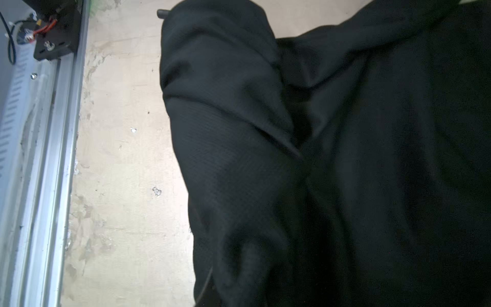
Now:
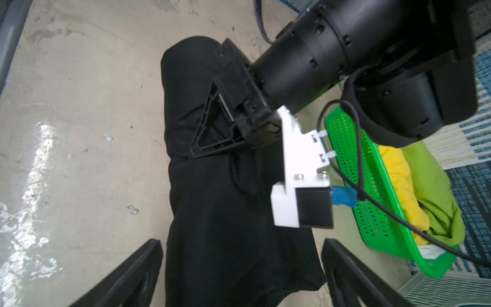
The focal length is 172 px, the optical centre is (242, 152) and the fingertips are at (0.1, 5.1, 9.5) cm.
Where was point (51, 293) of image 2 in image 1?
[111, 264]
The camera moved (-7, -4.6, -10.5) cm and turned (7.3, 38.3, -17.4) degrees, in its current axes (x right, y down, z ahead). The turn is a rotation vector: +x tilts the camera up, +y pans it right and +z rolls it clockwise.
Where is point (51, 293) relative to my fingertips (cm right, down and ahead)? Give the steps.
In image 1: (111, 264)
Lens distortion: small
With the camera's turn undone = (111, 264) rotated by (-7.3, -38.3, 17.4) degrees = (-969, 507)
Parallax in x = -969 - 51 = -1020 px
Pixels from centre = -969 - 242 = -1211 px
Depth = (focal length * move right - pixels from centre * move ahead) / parallax = (172 * (-7) - (-1211) * (-10.5)) / (-1020) = (-1204 - 12715.5) / (-1020) = -13919.5 / (-1020) = 13.6 cm
Right of the camera ≈ -15.2 cm
Down from the camera ≈ 10.4 cm
From the fingertips = (right, down, depth) - fingertips = (-15.2, 10.4, 13.6) - (0.1, 5.1, 9.5) = (-15.3, 5.3, 4.1) cm
Would the fingertips close on that exact spot? no
